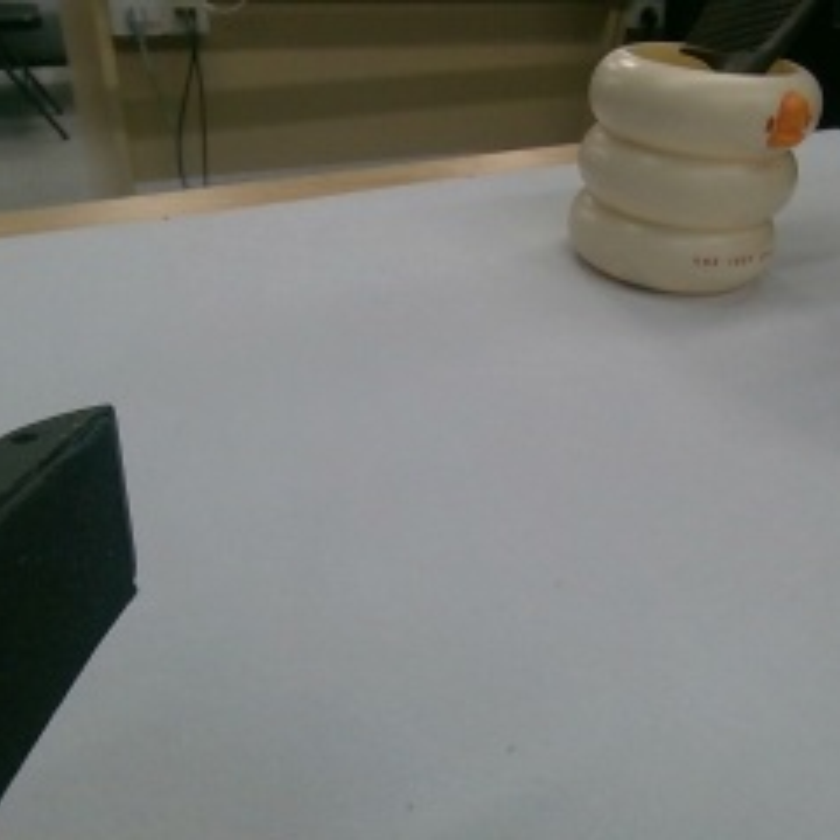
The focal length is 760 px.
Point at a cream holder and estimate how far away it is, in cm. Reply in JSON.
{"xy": [687, 169], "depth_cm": 33.3}
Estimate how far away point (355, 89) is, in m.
1.60
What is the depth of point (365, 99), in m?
1.62
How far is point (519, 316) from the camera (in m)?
0.34
